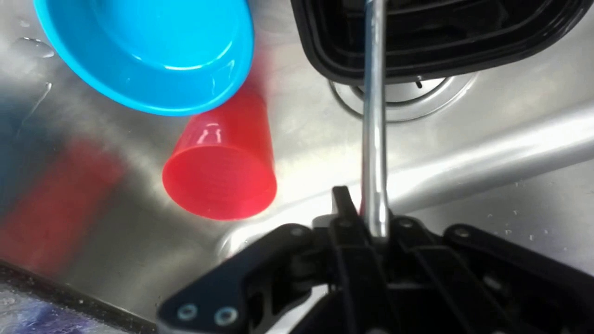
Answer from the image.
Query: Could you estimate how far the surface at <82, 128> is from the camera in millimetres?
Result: 276
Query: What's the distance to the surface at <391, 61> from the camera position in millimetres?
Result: 204
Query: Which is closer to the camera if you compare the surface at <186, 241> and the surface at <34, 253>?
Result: surface at <34, 253>
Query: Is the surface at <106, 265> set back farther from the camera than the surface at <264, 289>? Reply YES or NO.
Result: YES
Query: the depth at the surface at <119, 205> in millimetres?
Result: 304
